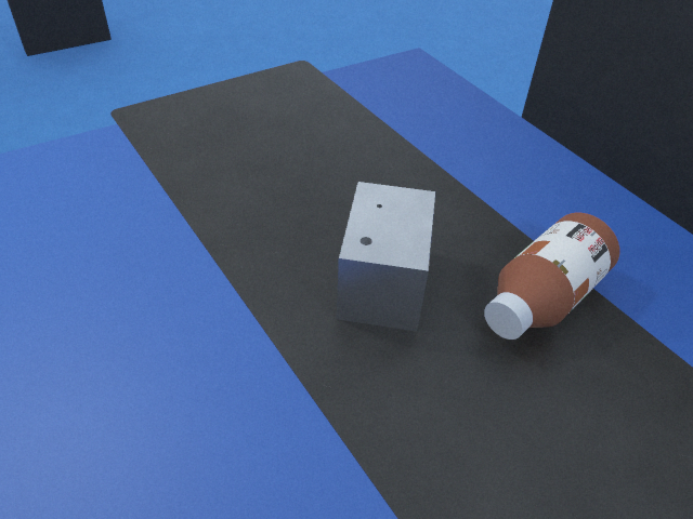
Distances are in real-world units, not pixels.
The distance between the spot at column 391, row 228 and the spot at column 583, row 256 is 13.7 centimetres.
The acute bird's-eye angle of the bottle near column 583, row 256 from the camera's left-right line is 45°.
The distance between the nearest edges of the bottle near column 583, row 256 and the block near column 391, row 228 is 4.3 centimetres.
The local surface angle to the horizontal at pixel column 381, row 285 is 90°.
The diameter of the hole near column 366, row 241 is 0.8 centimetres.
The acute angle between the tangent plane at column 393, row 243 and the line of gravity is 90°.
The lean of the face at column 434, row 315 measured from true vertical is 90°.
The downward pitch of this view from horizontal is 44°.
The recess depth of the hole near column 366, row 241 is 0.6 centimetres.
